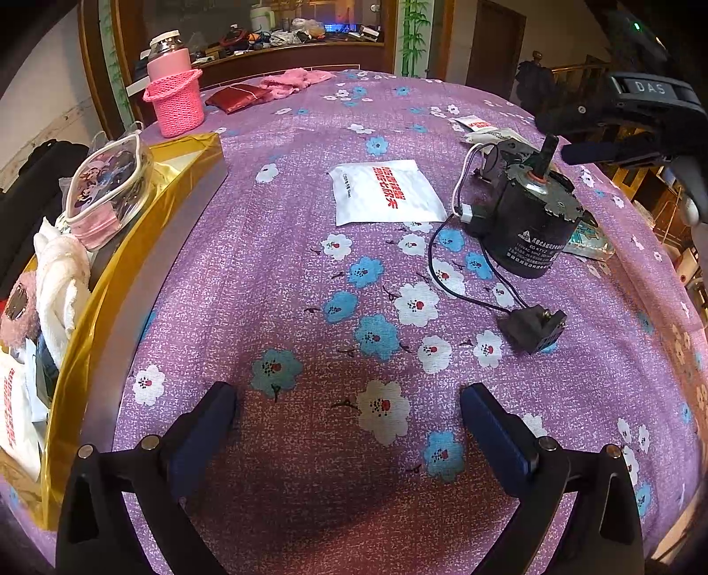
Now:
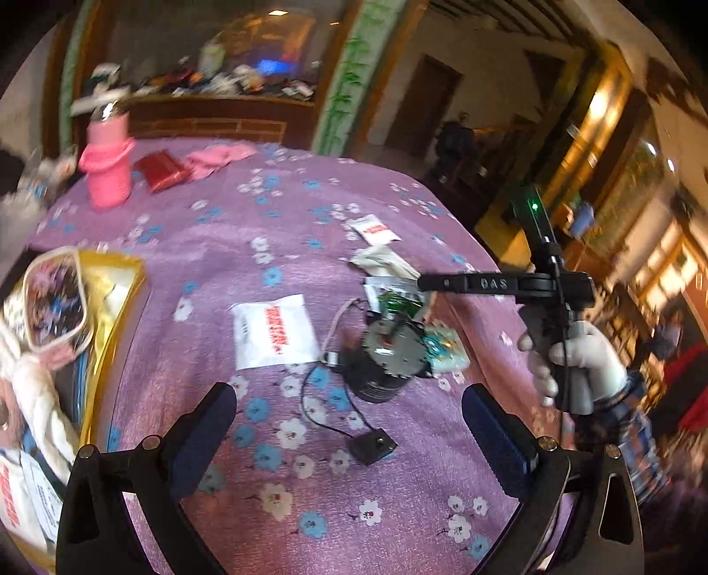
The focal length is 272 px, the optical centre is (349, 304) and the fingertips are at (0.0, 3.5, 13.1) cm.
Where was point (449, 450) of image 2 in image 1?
[614, 351]
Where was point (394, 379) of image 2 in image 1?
[555, 223]
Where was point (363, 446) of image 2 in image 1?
[523, 321]
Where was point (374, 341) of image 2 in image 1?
[521, 177]
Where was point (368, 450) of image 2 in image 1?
[532, 326]
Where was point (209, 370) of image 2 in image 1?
[298, 226]
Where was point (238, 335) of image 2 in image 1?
[339, 193]
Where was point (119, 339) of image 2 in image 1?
[179, 200]
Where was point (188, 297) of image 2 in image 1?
[273, 162]
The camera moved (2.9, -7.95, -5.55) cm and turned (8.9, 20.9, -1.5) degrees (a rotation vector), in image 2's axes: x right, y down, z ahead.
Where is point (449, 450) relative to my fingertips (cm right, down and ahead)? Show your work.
In image 1: (614, 351)
Lens distortion: too large to triangulate
Depth by eye ≈ 21.6 cm
Right of the camera ≈ 9.3 cm
Down from the camera ≈ 13.6 cm
From the fingertips = (right, down, depth) − fingertips = (9.3, 13.6, 21.6) − (0.0, 3.5, 13.1) = (9.3, 10.1, 8.5) cm
Would the fingertips close on that exact spot? no
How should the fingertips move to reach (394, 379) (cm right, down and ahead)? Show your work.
In image 1: (555, 223)
Lens distortion: too large to triangulate
Depth by eye ≈ 20.2 cm
Right of the camera ≈ 3.5 cm
Down from the camera ≈ 5.7 cm
From the fingertips = (right, down, depth) − fingertips = (3.5, 5.7, 20.2) − (0.0, 3.5, 13.1) = (3.5, 2.2, 7.1) cm
Would the fingertips close on that exact spot? no
